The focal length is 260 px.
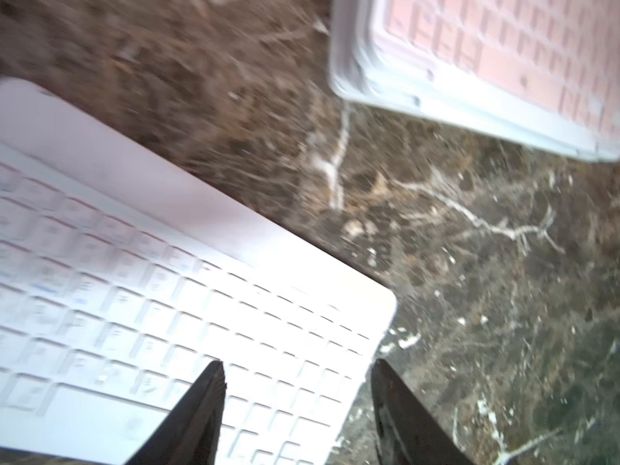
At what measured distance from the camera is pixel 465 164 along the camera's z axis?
0.221 m

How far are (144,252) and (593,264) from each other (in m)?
0.444

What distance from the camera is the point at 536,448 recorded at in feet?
1.005

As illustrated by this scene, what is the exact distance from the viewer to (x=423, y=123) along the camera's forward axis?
0.653ft

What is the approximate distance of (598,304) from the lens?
32.5 cm

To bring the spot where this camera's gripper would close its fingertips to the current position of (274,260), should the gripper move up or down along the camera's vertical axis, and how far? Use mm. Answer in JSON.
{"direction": "up", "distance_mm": 32}

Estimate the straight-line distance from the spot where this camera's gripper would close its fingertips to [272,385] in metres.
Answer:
0.094

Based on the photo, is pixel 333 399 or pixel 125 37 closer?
pixel 125 37

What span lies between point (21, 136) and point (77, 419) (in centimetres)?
13.6

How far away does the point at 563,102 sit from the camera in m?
0.187

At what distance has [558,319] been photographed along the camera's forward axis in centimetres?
29.7

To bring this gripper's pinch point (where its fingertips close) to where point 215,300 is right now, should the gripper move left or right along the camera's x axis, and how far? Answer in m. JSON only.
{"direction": "left", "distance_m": 0.051}

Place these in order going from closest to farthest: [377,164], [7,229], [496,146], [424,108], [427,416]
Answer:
[427,416]
[7,229]
[424,108]
[377,164]
[496,146]

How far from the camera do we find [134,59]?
0.125m

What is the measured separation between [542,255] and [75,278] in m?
0.379

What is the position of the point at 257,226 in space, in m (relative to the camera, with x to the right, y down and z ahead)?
(-0.033, -0.003, 0.158)

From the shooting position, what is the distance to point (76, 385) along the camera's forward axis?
13.1cm

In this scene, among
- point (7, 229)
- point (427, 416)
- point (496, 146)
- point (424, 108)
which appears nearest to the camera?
point (427, 416)

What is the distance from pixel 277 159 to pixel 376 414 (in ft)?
0.422

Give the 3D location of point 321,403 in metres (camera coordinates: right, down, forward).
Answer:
(0.008, 0.115, 0.191)

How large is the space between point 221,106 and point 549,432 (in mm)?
454

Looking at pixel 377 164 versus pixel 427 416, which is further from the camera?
pixel 377 164

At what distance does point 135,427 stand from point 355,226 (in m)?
0.175

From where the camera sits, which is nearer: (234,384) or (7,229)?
(7,229)

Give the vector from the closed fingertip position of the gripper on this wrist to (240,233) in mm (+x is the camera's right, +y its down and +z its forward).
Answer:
(-37, -48, 58)

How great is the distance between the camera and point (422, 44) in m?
0.135

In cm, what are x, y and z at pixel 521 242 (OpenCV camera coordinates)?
(20.0, 0.9, 25.9)
